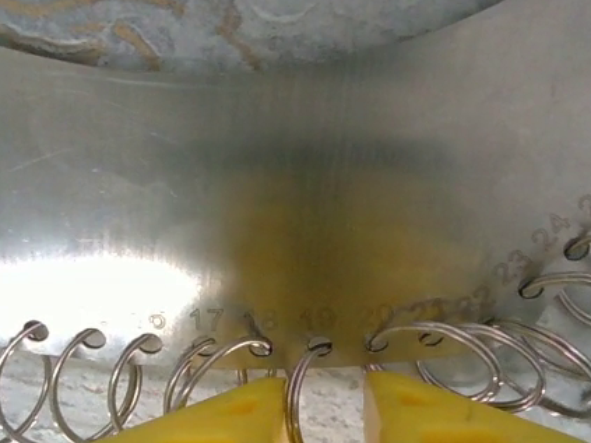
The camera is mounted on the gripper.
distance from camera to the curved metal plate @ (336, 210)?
0.089 m

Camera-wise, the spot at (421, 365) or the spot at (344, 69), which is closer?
the spot at (344, 69)

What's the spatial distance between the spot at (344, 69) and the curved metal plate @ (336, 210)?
0.023 m

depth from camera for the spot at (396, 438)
0.070 m

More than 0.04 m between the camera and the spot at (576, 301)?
yep

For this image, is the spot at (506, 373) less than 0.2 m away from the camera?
yep

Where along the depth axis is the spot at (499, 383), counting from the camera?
0.098 m

